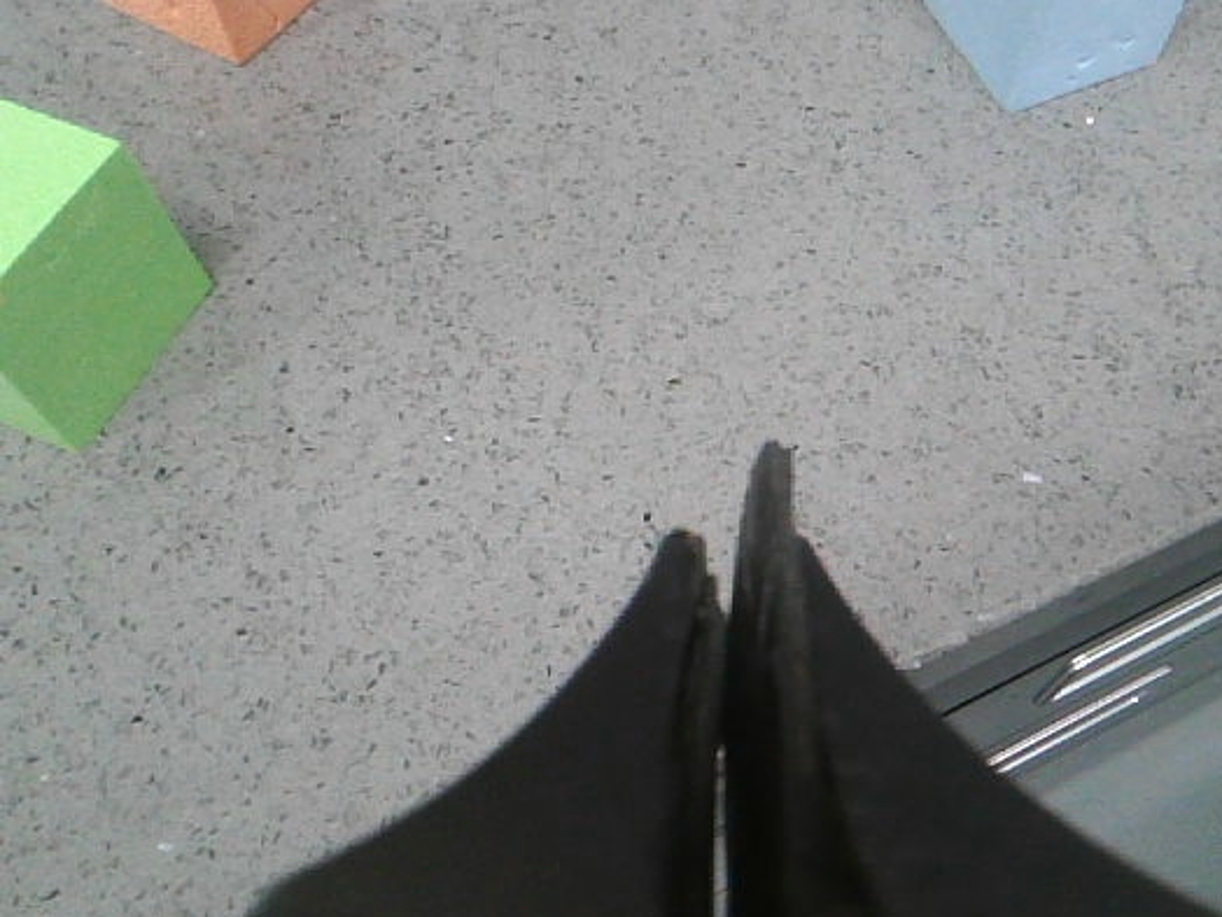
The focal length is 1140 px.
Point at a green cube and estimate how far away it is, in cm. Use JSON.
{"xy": [75, 269], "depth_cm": 28.3}
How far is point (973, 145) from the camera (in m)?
0.37
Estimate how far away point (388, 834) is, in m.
0.07
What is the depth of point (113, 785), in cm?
26.5
